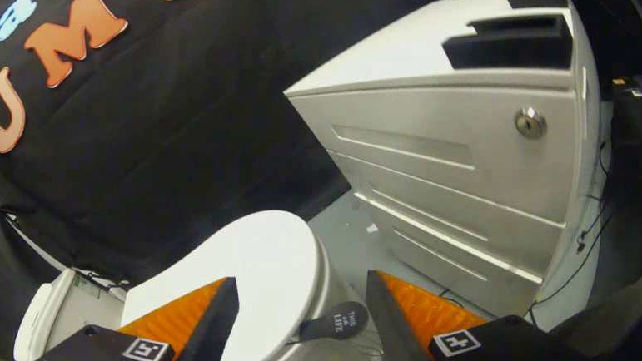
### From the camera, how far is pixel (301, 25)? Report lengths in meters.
about 0.938 m

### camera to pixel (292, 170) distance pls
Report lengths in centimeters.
about 115.0 cm

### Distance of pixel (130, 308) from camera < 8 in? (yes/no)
no

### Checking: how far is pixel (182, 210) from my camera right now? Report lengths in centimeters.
about 98.7 cm

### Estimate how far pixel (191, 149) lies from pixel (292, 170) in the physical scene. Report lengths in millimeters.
about 430 mm

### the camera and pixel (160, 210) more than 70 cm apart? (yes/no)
yes

